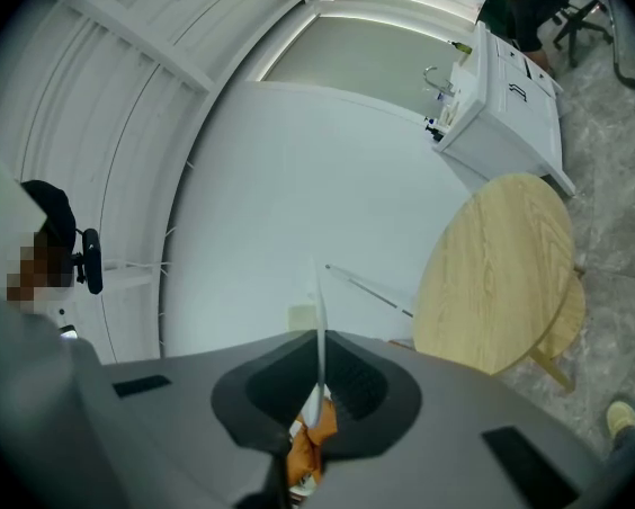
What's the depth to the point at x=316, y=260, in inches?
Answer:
44.2 in
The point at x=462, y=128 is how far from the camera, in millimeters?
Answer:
593 mm
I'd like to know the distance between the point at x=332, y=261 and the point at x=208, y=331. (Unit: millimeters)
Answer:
1352 mm
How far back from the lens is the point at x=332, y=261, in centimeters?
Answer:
110.1 cm
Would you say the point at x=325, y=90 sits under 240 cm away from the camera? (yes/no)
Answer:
yes
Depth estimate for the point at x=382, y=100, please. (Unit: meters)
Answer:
0.904 m
